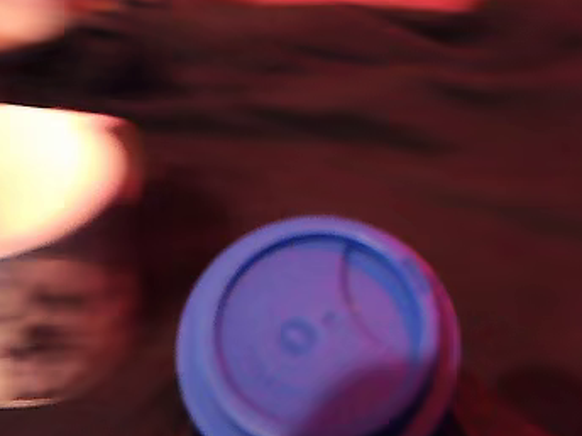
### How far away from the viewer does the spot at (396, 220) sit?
13.5 inches

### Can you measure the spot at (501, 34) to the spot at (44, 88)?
9.7 inches

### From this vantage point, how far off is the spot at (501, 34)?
16.5 inches

